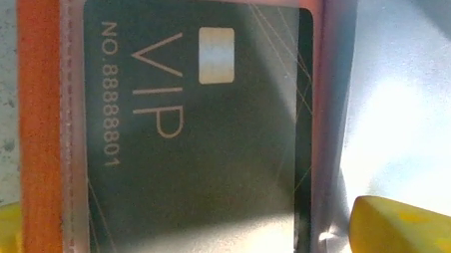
Straight-line distance, gripper fingertips to the black VIP credit card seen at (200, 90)? (in millimeters) Leave out the unit.

35

